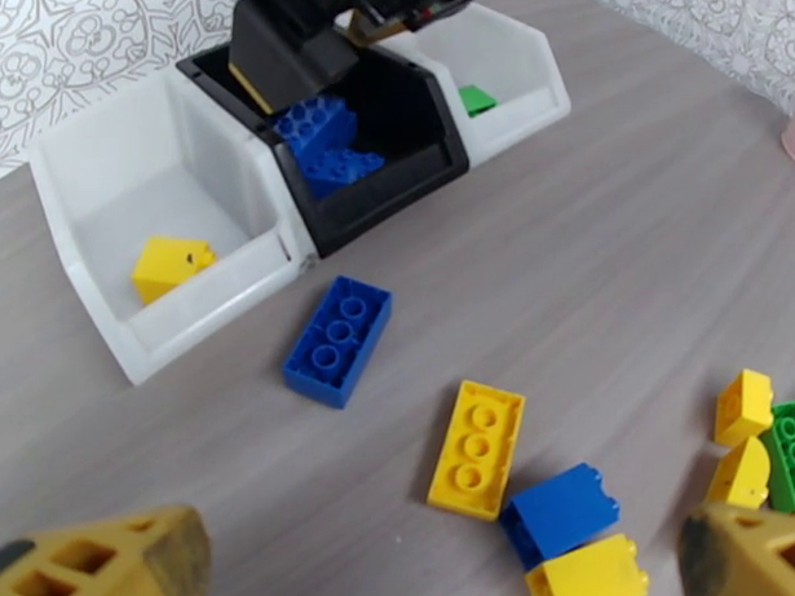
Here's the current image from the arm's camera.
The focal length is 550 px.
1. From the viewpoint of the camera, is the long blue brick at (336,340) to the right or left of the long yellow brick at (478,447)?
Left.
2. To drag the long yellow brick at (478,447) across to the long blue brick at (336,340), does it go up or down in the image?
Up.
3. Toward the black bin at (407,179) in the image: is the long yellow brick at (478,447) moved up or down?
Up.
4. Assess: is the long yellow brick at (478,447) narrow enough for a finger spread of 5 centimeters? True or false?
True.
